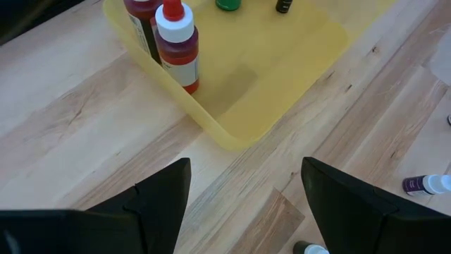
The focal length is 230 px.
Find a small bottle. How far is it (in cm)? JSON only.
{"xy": [176, 34], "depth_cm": 16.1}
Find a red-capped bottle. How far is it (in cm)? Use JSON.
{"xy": [146, 22], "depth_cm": 19.3}
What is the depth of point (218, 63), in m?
0.27
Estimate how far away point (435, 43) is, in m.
0.32
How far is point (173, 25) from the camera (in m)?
0.16
